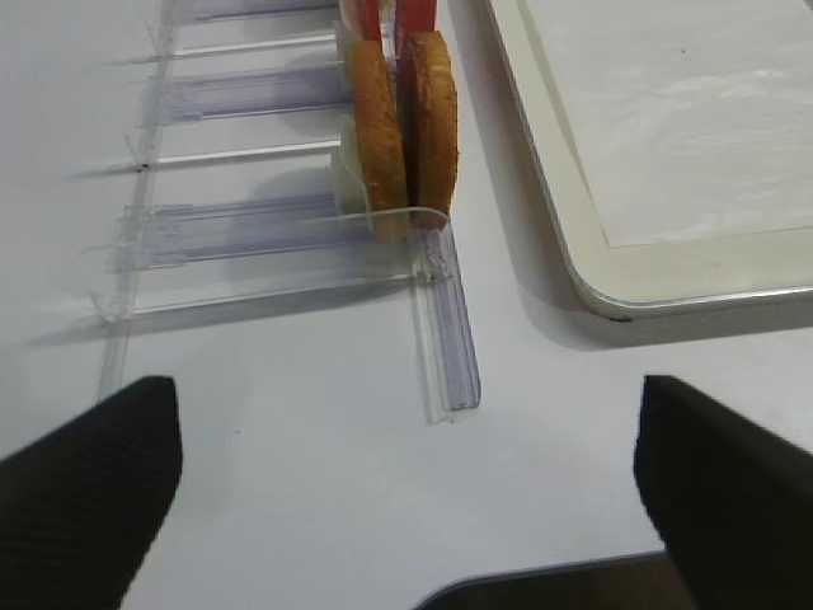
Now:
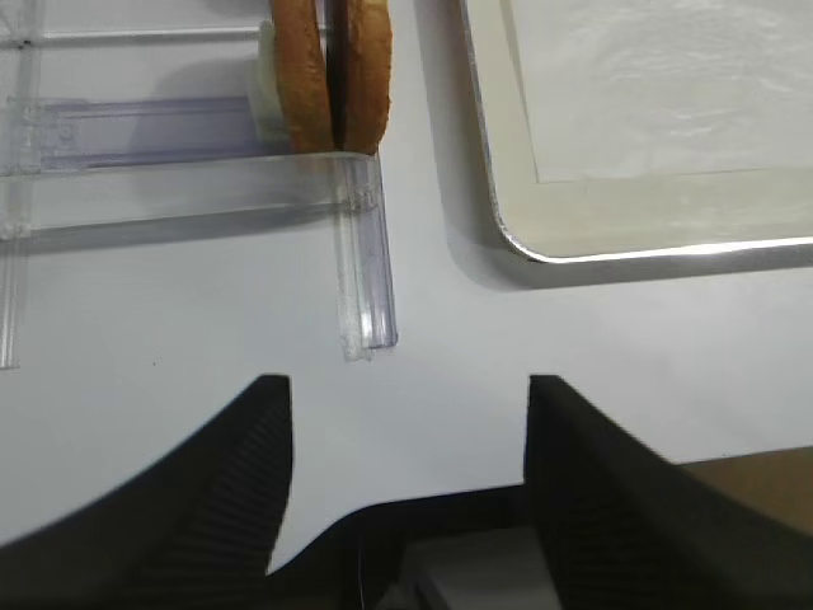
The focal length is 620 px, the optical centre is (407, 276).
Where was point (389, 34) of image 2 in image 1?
[454, 93]
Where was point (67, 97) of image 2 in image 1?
[175, 205]
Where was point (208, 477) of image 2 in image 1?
on the gripper
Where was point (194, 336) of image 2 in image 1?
[278, 402]
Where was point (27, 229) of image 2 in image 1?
[130, 312]
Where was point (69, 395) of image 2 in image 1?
hidden
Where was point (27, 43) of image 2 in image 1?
[145, 167]
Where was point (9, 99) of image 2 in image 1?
[126, 208]
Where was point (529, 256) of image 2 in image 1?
[608, 306]
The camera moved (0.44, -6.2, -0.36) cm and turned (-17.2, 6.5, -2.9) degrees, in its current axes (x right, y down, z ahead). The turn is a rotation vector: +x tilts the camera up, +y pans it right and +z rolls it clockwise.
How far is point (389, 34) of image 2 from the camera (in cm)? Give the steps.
Same point in image 1: (454, 93)
Lens distortion: small
With the camera's turn undone = (454, 93) rotated by (17.2, -6.5, 2.9) degrees = (401, -134)
Parallax in y = -134 - 34 = -168 px
Pixels from centre = -134 - 276 = -410 px
Depth = (focal length * move down - pixels from centre * move ahead) / parallax = (620 * (-6.2) - (-410) * (-0.36)) / (-168) = (-3844 - 147.6) / (-168) = -3991.6 / (-168) = 23.8 cm
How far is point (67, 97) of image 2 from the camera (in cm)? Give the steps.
Same point in image 1: (175, 205)
Lens distortion: small
With the camera's turn undone = (175, 205) rotated by (17.2, -6.5, 2.9) degrees = (74, -23)
Parallax in y = -23 - 97 = -120 px
Pixels from centre = -23 - 276 = -299 px
Depth = (focal length * move down - pixels from centre * move ahead) / parallax = (620 * (-6.2) - (-299) * (-0.36)) / (-120) = (-3844 - 107.64) / (-120) = -3951.64 / (-120) = 32.9 cm
